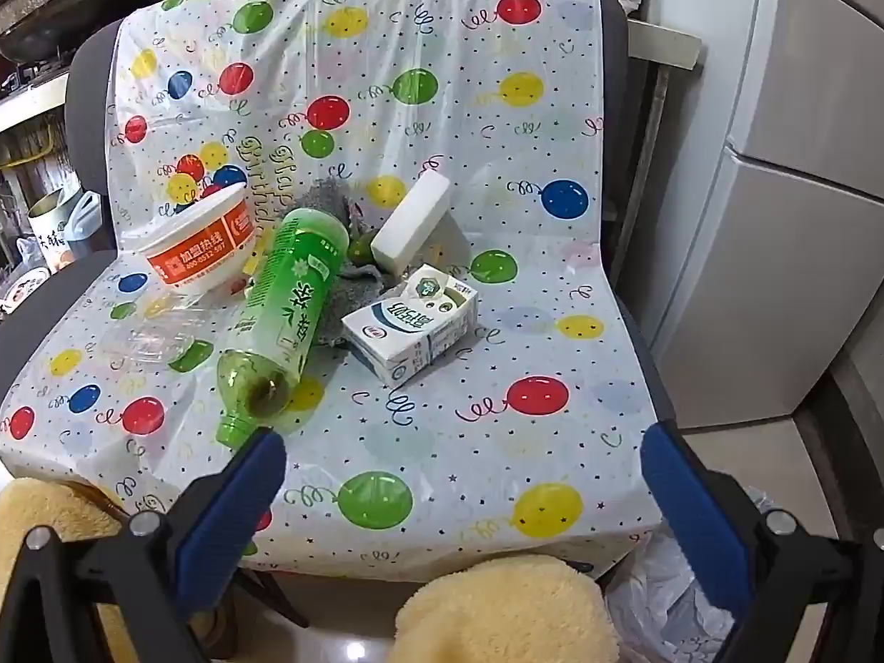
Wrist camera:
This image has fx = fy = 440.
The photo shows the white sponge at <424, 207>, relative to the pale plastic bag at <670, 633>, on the left.
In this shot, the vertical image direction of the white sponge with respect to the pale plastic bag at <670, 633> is up.
